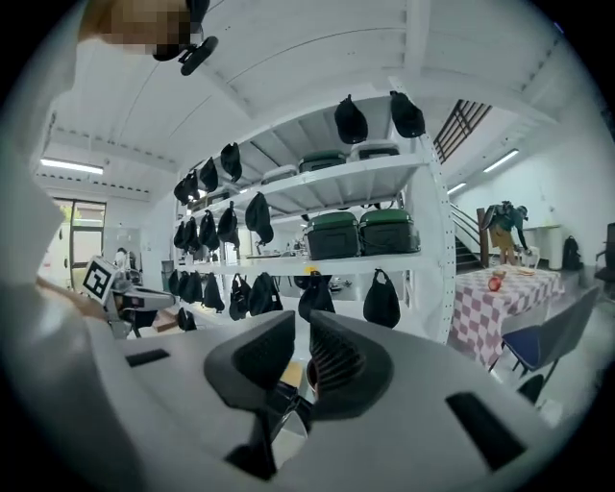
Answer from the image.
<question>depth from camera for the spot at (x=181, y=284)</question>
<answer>95.2 centimeters</answer>
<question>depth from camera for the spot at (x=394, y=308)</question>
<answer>45.5 centimeters</answer>
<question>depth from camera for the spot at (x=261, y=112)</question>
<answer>137.5 centimeters</answer>
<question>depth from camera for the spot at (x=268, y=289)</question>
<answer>66.9 centimeters</answer>
